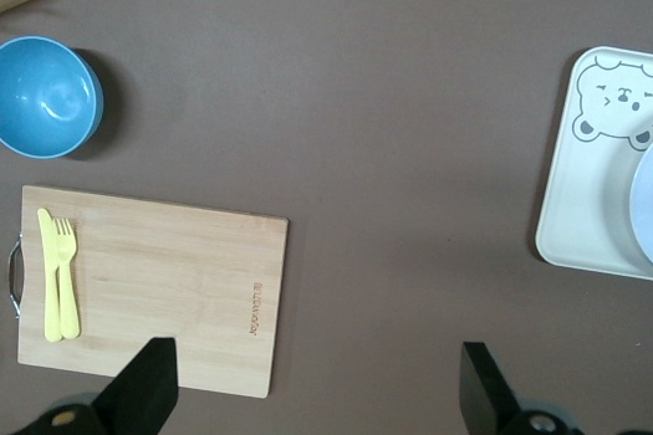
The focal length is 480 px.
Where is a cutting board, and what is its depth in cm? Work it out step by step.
Location: (187, 274)
Edge pixels: (24, 275), (278, 308)
Span in the image = sqrt((278 - 24)**2 + (308 - 275)**2) = 256 px
Physical span ~ 32.5 cm
Distance = focal length * physical span / span in the image = 480 * 32.5 / 256 = 60.9 cm
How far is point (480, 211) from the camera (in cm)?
59.7
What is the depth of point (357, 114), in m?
0.583
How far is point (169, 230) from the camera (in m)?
0.592
